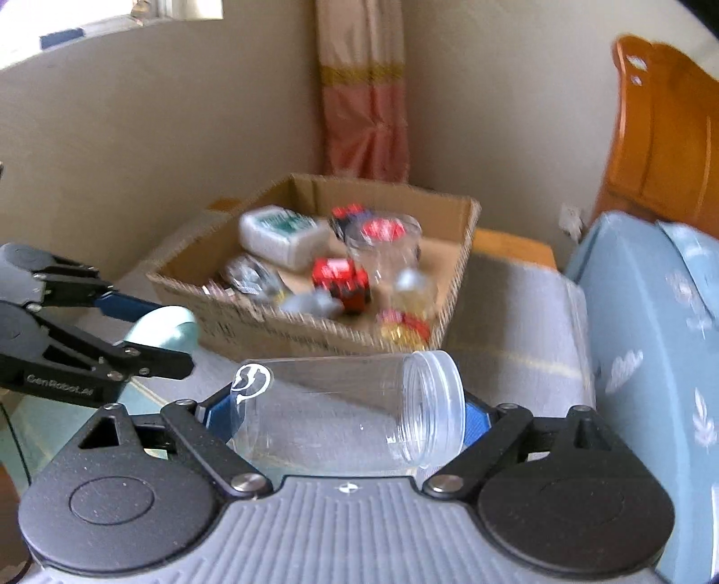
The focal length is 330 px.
- viewer distance to point (158, 423): 0.079 metres
- camera range to point (207, 354): 0.298 metres
- Euclidean point (422, 267)–point (332, 23): 0.735 metres
- point-to-point distance point (207, 354)–point (247, 231): 0.137 metres
- point (247, 231) distance from lens: 0.343 metres
